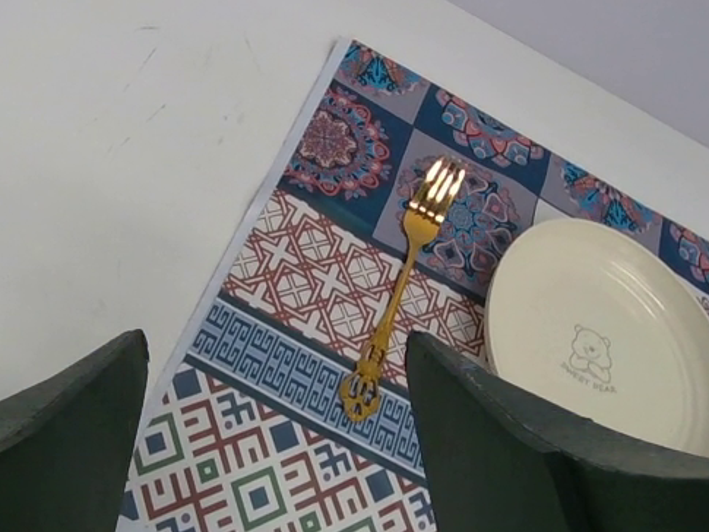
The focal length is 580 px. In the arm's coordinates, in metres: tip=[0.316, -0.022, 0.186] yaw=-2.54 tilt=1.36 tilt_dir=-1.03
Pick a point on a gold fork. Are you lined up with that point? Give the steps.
Gold fork: at (360, 389)
Spot straight below the gripper: (187, 455)
Offset right in the picture ≈ 0.100 m
Offset up in the picture ≈ 0.043 m
Picture right, in the arm's axes = (cos(yaw), sin(yaw)) = (cos(-2.54), sin(-2.54)) = (-0.824, -0.566)
Picture up, in the arm's axes = (-sin(yaw), cos(yaw)) = (0.566, -0.824)
Move = offset right × picture right + offset up × picture up = 0.100 × (-0.824, -0.566) + 0.043 × (0.566, -0.824) = (-0.058, -0.092) m
Goal = tip + move = (0.316, -0.022) + (-0.058, -0.092) = (0.258, -0.114) m
Distance to move = √((-0.058)² + (-0.092)²) = 0.109 m
Lined up (within 0.02 m)? 0.109 ≥ 0.02, so no
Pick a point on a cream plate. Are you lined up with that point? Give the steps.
Cream plate: at (594, 328)
Spot straight below the gripper: (187, 455)
Offset right in the picture ≈ 0.286 m
Offset up in the picture ≈ 0.102 m
Picture right, in the arm's axes = (cos(yaw), sin(yaw)) = (cos(-2.54), sin(-2.54)) = (-0.824, -0.566)
Picture up, in the arm's axes = (-sin(yaw), cos(yaw)) = (0.566, -0.824)
Move = offset right × picture right + offset up × picture up = 0.286 × (-0.824, -0.566) + 0.102 × (0.566, -0.824) = (-0.178, -0.246) m
Goal = tip + move = (0.316, -0.022) + (-0.178, -0.246) = (0.138, -0.268) m
Distance to move = √((-0.178)² + (-0.246)²) = 0.304 m
Lined up (within 0.02 m)? 0.304 ≥ 0.02, so no
